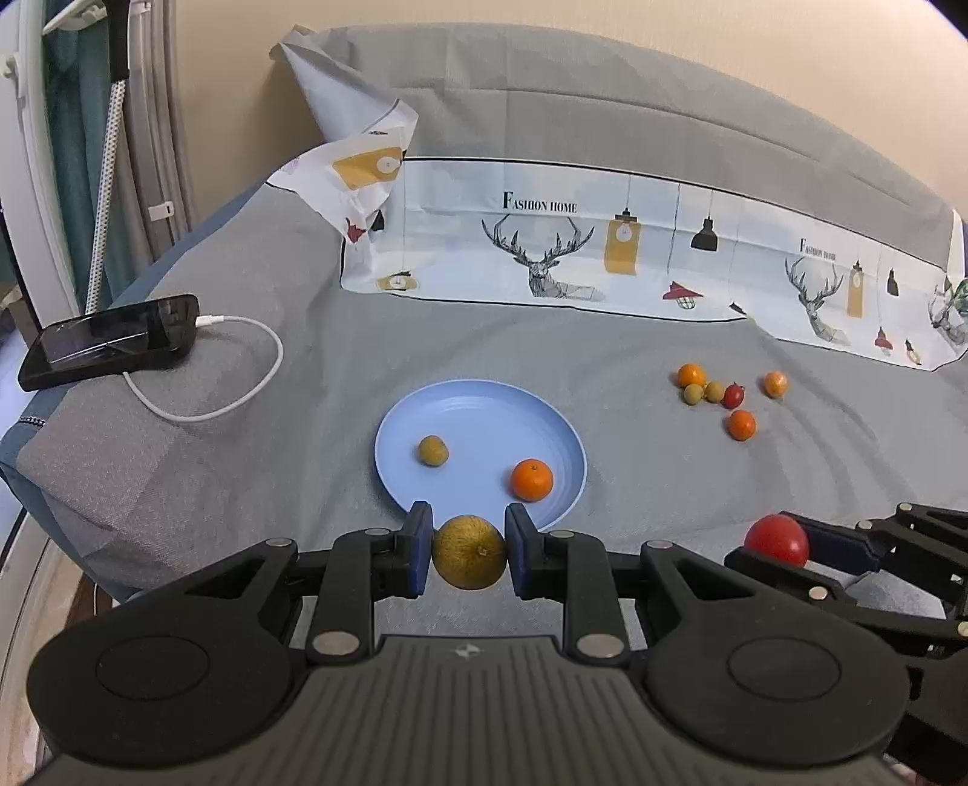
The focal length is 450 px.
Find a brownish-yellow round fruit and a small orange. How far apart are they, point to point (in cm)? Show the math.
Brownish-yellow round fruit: pixel (469, 552), depth: about 12.5 cm
Small orange: pixel (532, 479), depth: about 38.6 cm
Difference across the image: about 5.8 cm
Depth difference = 38.6 - 12.5 = 26.1 cm
Distance = sqrt(difference across the image^2 + depth difference^2) = sqrt(5.8^2 + 26.1^2) = 26.7 cm
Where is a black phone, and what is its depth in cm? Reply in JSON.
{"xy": [112, 340], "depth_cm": 24.9}
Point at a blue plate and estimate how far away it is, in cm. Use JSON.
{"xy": [478, 418], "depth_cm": 46.4}
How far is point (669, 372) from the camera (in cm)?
56.4
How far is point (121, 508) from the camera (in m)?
0.189
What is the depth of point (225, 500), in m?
0.273
